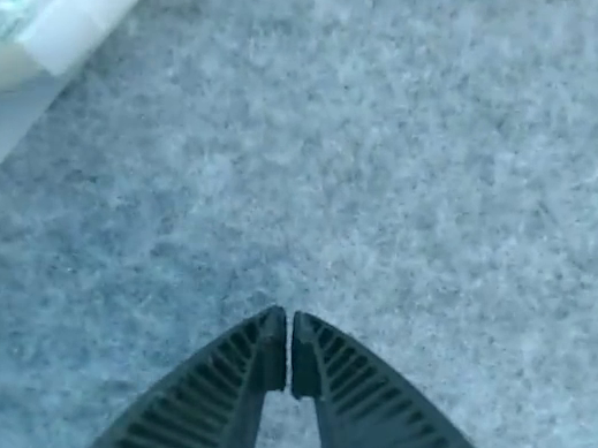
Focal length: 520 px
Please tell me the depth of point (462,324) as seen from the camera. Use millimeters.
approx. 137 mm

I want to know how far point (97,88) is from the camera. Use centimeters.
approx. 14.6 cm

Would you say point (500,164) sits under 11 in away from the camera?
yes

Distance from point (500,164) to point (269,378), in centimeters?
approx. 8.6 cm

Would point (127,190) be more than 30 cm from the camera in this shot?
no

